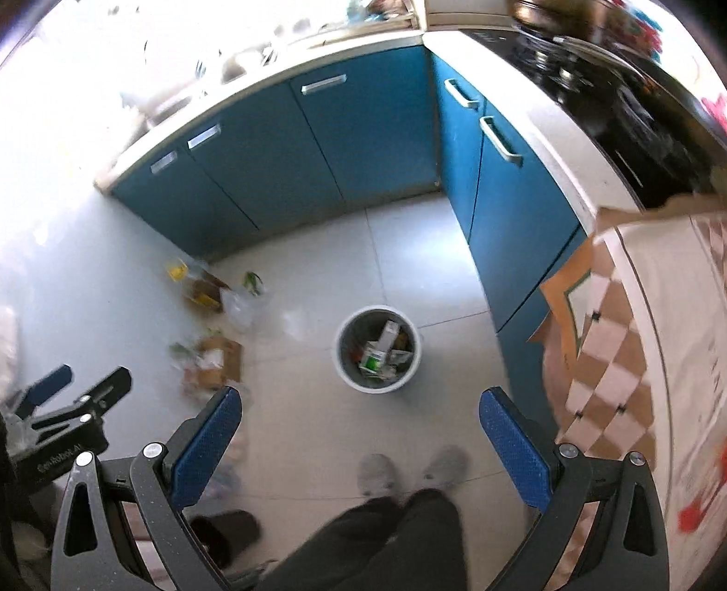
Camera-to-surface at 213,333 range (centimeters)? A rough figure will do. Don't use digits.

one hundred twenty centimetres

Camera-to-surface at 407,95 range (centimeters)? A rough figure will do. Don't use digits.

seventy centimetres

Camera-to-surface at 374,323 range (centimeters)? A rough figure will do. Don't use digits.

eighty-six centimetres

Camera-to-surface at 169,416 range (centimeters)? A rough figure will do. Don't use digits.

eighty-three centimetres

